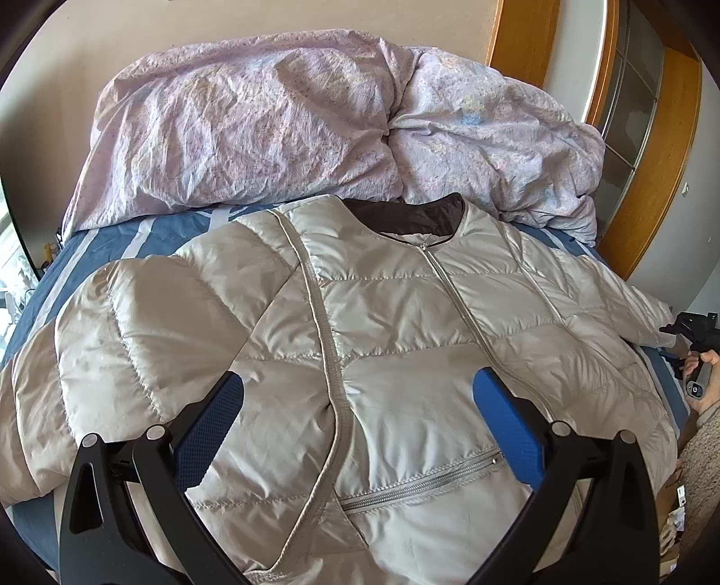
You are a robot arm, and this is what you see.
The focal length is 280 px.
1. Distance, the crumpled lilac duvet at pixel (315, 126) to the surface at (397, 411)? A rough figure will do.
35 cm
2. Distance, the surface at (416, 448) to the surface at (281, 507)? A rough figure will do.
9 cm
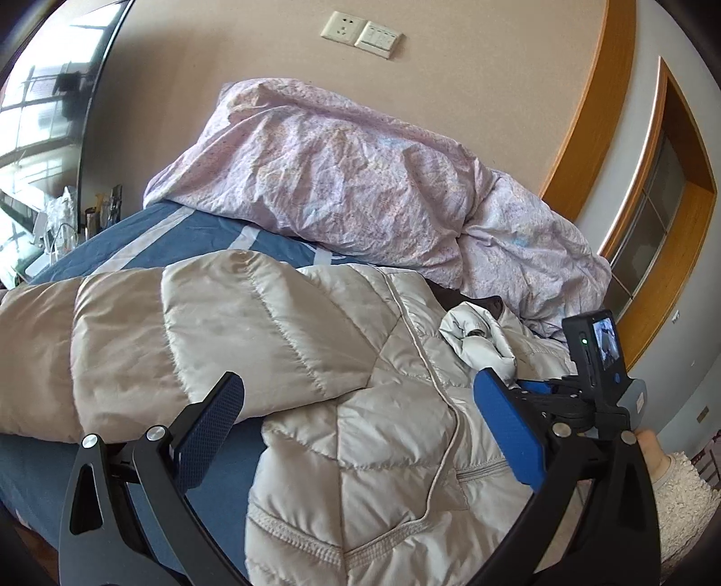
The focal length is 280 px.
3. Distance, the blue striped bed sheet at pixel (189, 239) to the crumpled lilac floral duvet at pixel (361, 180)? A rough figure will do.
29 cm
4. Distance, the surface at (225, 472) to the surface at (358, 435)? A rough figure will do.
10 cm
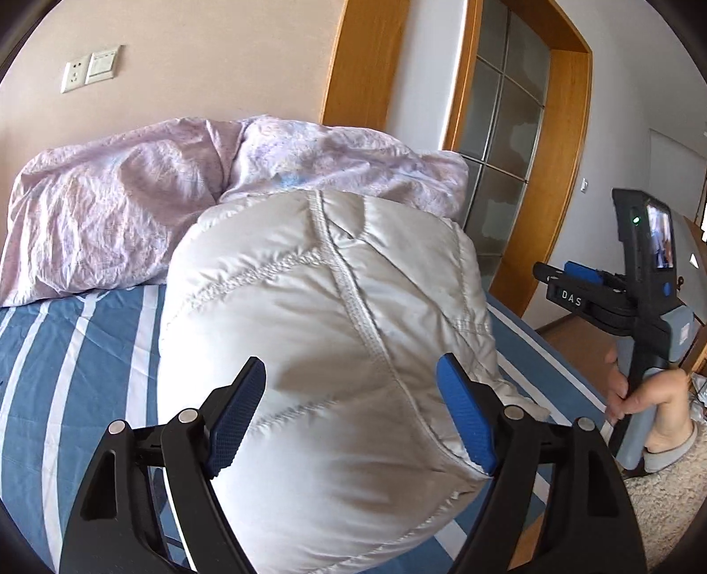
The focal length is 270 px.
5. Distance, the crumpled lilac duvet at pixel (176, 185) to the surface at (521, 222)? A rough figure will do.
166 cm
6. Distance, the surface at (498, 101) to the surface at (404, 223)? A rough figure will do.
132 cm
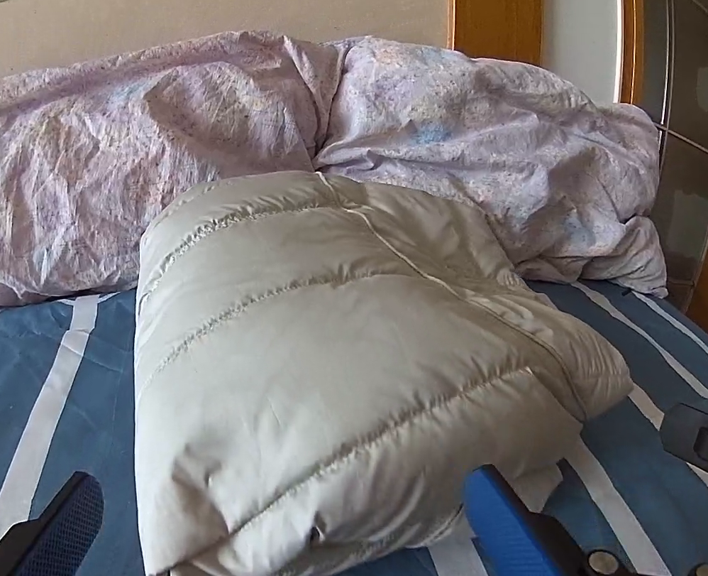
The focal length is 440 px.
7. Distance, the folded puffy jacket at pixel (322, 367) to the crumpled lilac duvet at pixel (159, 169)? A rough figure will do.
33 cm
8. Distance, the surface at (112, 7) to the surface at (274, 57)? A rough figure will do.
26 cm
